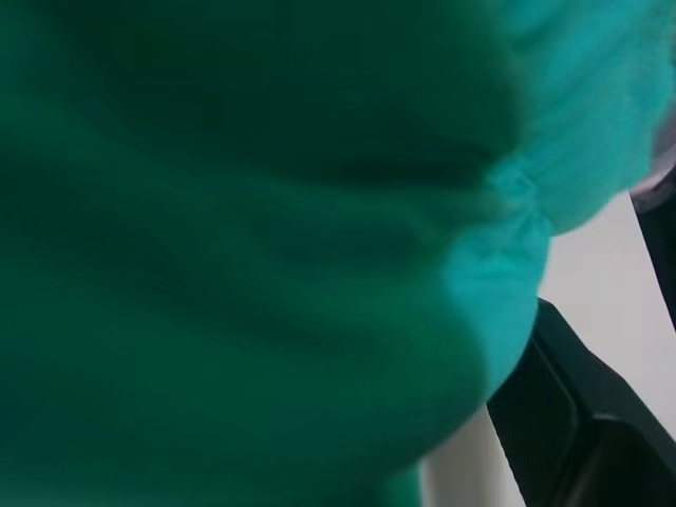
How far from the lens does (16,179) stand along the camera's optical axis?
8.4cm

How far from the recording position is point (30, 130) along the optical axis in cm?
8.3

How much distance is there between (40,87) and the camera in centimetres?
8.2

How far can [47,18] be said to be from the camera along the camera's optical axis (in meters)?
0.067

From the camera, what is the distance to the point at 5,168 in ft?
0.226

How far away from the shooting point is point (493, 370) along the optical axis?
0.066 meters

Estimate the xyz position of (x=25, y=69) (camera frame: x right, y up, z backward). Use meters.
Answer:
(-0.057, 0.035, -0.075)

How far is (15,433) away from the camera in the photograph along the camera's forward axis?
0.239 feet

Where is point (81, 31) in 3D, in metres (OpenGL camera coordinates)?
(-0.043, 0.038, -0.068)

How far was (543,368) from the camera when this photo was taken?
0.068 meters

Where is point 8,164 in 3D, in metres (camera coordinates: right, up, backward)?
(-0.067, 0.019, -0.084)

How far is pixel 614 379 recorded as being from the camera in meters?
0.069
